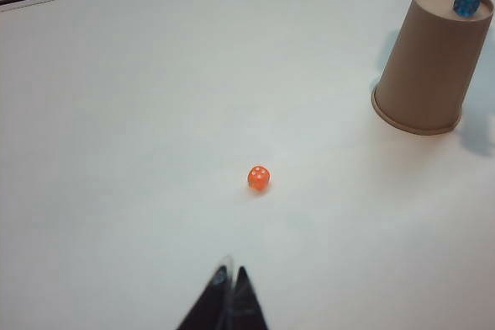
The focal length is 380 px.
Prompt: Q: how far are the fingertips from the small orange cube die?
Response: About 163 mm

